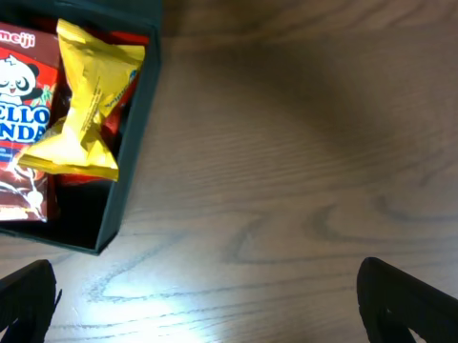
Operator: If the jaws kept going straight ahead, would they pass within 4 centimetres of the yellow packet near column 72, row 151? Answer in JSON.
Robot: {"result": false}
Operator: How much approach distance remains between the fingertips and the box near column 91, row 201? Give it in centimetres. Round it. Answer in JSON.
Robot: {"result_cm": 19}
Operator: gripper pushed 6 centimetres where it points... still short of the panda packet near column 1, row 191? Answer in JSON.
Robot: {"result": true}
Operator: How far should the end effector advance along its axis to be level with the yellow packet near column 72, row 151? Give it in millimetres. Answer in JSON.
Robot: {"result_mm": 134}
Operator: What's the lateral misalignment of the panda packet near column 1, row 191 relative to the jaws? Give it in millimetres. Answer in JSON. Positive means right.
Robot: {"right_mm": -144}
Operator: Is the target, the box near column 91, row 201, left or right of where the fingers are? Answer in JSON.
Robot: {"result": "left"}
